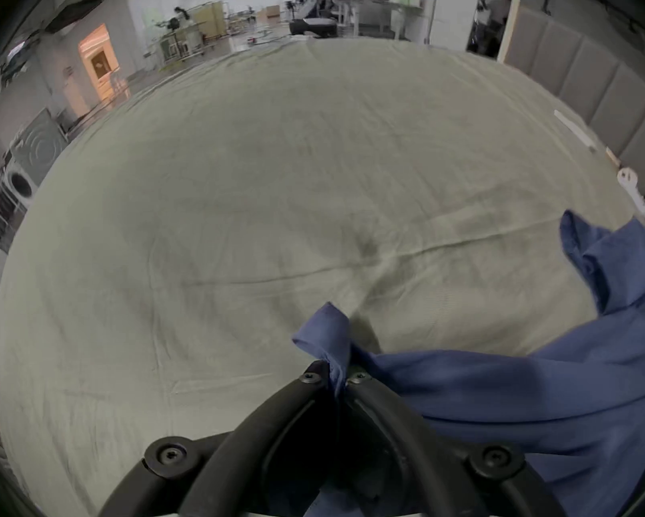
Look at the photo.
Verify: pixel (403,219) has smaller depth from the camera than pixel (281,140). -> yes
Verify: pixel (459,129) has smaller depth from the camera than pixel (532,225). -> no
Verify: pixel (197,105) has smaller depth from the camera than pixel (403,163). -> no
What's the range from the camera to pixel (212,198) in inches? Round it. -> around 6 inches
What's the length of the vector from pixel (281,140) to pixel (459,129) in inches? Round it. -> around 7 inches
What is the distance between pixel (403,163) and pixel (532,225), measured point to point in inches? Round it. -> around 4 inches
